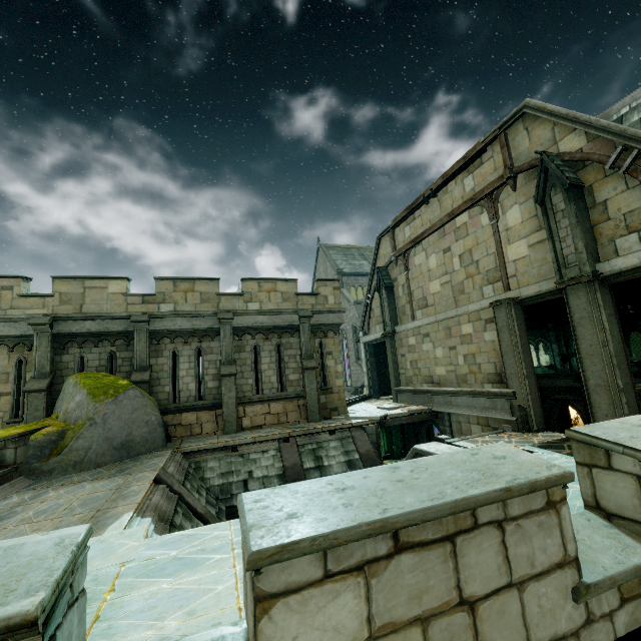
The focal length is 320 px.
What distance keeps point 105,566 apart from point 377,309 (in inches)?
720

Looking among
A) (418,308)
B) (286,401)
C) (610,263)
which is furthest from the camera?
(418,308)

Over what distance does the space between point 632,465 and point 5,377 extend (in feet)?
53.8

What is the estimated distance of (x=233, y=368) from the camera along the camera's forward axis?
43.8ft

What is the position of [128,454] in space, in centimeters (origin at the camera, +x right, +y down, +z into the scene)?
(-609, 425, 1018)

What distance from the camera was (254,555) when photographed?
5.69 ft

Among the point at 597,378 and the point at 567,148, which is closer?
the point at 597,378

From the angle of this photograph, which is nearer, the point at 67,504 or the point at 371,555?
the point at 371,555

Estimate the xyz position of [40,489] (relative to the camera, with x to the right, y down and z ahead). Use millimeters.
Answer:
(-6667, 4019, 7633)

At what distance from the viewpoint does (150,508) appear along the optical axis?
609cm

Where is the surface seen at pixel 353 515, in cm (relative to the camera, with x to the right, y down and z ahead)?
(21, 124, 204)

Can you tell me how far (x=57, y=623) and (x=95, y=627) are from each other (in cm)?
193

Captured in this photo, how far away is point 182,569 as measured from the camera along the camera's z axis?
3.72 meters

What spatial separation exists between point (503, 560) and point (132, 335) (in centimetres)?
1374

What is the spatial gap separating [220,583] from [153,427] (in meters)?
9.05

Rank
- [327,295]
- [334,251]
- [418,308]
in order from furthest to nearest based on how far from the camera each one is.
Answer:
[334,251]
[418,308]
[327,295]

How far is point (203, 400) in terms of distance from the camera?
13.2 meters

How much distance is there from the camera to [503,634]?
7.02 ft

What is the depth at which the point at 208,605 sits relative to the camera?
3.08 metres

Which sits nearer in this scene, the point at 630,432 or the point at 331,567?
the point at 331,567

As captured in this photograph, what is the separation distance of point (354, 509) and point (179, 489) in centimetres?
735

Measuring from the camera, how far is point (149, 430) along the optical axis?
10938 millimetres

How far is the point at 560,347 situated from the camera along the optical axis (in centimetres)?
2191
